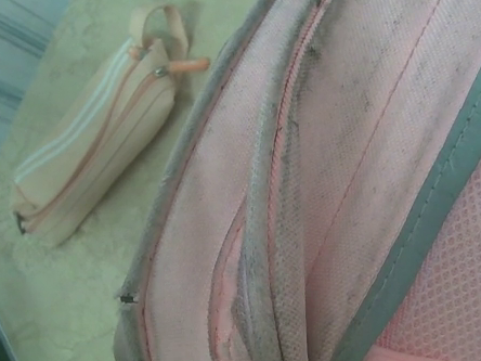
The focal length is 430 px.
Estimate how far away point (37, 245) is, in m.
0.43
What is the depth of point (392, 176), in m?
0.10
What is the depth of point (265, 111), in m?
0.10
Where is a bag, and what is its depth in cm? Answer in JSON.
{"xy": [120, 111], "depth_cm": 34.1}
